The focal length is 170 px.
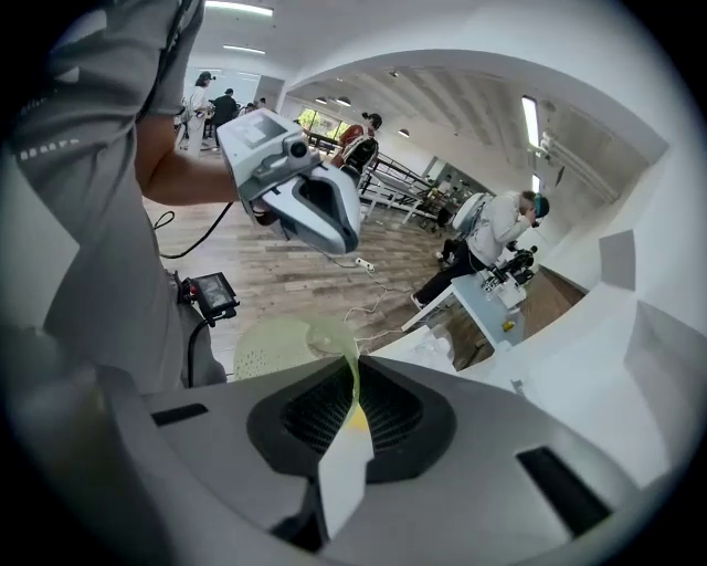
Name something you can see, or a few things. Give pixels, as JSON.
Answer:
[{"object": "green colander", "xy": [289, 345]}]

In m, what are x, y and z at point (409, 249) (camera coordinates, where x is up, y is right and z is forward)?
(0.527, 0.931, 2.852)

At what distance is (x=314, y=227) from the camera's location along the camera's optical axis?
0.137 m

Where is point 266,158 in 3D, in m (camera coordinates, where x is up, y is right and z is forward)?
(0.124, -0.092, 0.138)

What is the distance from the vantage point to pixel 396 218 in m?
3.657

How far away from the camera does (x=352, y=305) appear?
154.1 centimetres

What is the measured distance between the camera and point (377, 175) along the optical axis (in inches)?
109.59

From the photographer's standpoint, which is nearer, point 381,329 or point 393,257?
point 381,329

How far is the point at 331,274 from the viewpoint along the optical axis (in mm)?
1693

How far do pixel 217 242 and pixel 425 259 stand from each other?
302.7 centimetres

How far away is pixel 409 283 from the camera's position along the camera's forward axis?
2146 mm

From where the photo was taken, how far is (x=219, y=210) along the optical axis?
1601 mm

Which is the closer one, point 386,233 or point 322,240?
point 322,240

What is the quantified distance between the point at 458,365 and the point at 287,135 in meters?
2.143

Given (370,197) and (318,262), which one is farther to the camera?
(370,197)

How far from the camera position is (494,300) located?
1234 millimetres

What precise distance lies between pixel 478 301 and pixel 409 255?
1.657m

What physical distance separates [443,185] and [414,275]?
3.727 m
